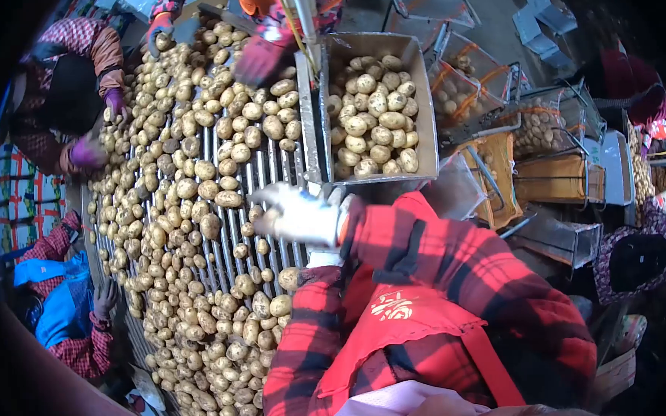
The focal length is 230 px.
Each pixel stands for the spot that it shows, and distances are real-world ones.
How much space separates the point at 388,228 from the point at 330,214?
0.271 ft

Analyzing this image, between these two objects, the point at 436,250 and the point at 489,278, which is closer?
the point at 489,278

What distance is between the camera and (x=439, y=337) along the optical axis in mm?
189

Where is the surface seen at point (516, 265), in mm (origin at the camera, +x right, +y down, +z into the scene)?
(220, 66, 211)

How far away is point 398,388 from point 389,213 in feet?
0.75

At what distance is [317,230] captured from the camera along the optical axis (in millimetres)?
324

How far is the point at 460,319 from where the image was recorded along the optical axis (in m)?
0.21

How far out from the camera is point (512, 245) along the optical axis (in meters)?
1.07

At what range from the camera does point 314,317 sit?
14.54 inches

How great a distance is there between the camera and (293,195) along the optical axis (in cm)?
34.9

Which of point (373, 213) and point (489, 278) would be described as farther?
point (373, 213)

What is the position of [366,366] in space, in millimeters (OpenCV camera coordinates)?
(36, 176, 215)

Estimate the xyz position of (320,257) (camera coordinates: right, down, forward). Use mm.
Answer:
(-23, 92, 425)

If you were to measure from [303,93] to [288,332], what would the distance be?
0.48 m

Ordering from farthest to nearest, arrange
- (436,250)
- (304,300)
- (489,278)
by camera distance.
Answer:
(304,300)
(436,250)
(489,278)

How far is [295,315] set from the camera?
1.268ft

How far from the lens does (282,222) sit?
33.7 cm

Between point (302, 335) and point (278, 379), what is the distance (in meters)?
0.09

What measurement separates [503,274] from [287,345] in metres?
0.34

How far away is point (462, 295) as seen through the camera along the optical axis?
0.24m

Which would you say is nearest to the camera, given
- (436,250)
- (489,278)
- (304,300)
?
(489,278)

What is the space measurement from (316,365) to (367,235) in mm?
237
